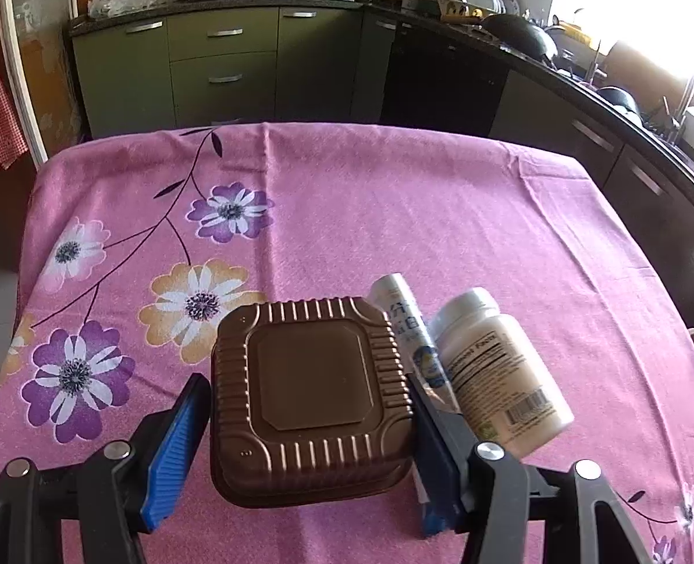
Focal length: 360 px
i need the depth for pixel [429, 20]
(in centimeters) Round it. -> 100 cm.
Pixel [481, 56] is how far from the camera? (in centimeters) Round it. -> 86 cm.
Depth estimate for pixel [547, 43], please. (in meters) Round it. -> 0.80 m.
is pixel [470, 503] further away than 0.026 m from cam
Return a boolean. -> True
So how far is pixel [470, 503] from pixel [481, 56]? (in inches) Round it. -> 45 in.
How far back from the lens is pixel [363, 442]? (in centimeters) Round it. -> 9 cm.
